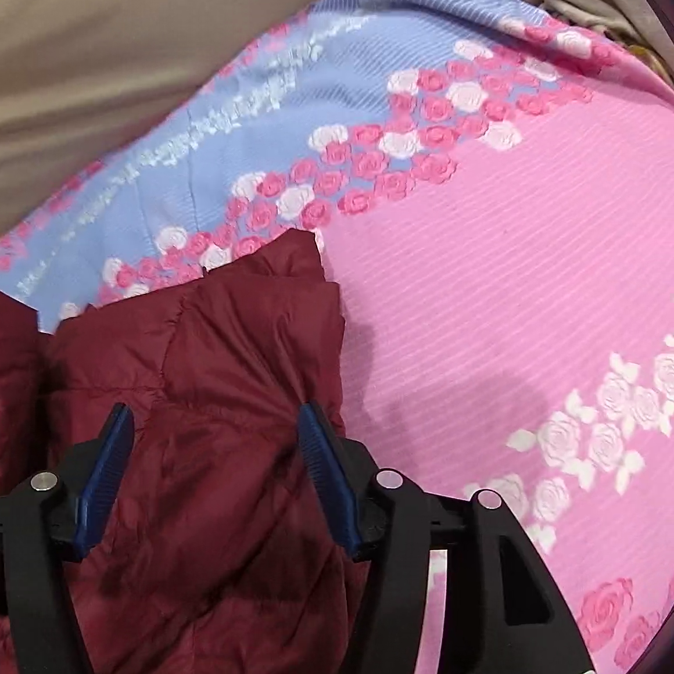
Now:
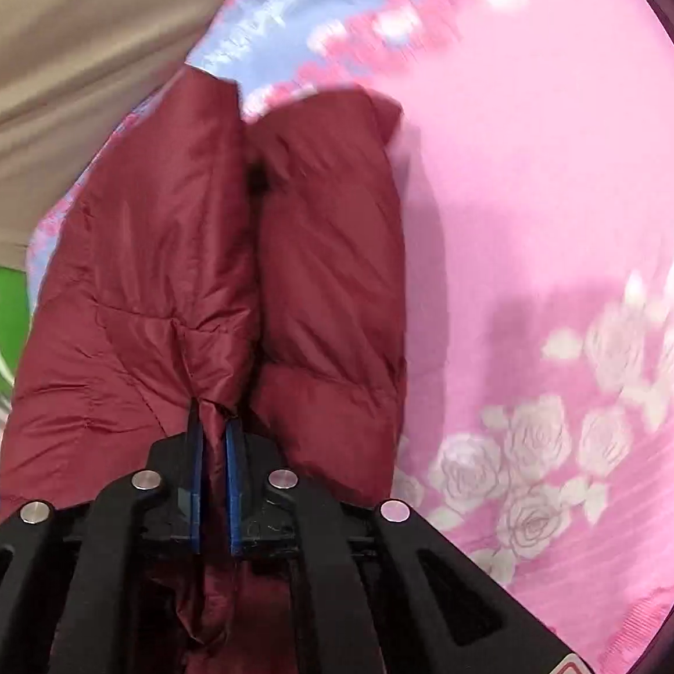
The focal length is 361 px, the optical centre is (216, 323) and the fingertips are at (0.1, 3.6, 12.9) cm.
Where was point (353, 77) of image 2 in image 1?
[352, 187]
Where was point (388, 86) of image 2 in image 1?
[386, 206]
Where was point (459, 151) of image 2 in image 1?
[446, 278]
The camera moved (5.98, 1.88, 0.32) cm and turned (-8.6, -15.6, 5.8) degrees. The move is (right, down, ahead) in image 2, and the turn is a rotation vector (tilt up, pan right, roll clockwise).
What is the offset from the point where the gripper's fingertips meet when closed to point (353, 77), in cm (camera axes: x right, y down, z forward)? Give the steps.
Match in image 1: (352, 187)
Lens distortion: too large to triangulate
Depth ≈ 19.7 cm
Right of the camera ≈ 9.6 cm
Down from the camera ≈ -17.3 cm
From the fingertips = (right, down, depth) - fingertips = (9.6, -17.3, 19.7) - (0.1, 3.6, 12.9) = (9.5, -20.9, 6.8) cm
Between the fingers? no
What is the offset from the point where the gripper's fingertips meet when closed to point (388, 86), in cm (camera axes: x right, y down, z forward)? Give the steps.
Match in image 1: (386, 206)
Lens distortion: too large to triangulate
Depth ≈ 17.0 cm
Right of the camera ≈ 10.7 cm
Down from the camera ≈ -14.8 cm
From the fingertips = (right, down, depth) - fingertips = (10.7, -14.8, 17.0) - (0.1, 3.6, 12.9) = (10.6, -18.4, 4.1) cm
Between the fingers? no
